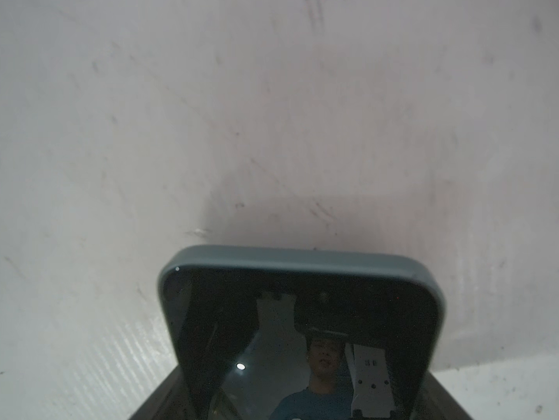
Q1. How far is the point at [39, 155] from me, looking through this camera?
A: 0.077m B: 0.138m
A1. A

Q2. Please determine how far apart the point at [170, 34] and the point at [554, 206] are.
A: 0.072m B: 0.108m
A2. B

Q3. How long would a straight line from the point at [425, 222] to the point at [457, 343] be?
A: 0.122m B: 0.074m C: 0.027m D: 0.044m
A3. D

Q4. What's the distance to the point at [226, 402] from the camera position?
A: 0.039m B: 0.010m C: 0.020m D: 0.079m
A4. D

